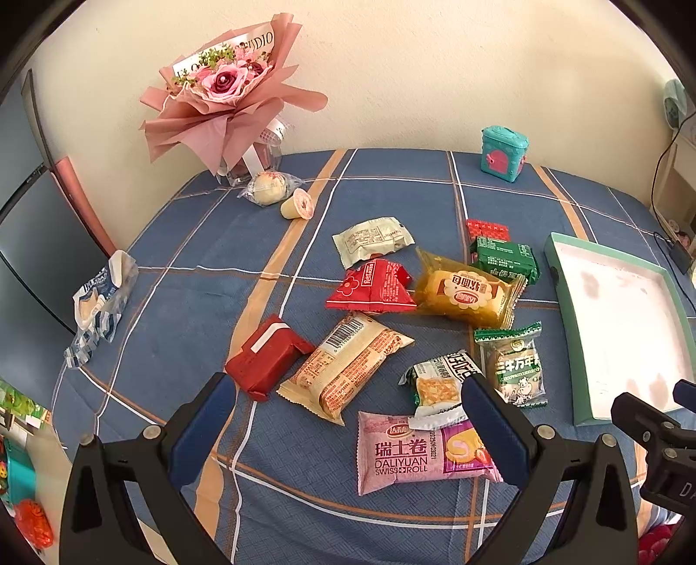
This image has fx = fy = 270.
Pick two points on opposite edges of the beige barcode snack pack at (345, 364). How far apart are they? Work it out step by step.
Real size ≈ 9.0 cm
Edges: (309, 409), (380, 323)
Apparent size = √((380 - 309)² + (409 - 323)²) = 112 px
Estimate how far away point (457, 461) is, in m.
0.139
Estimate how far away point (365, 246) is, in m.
0.295
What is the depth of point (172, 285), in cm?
32.9
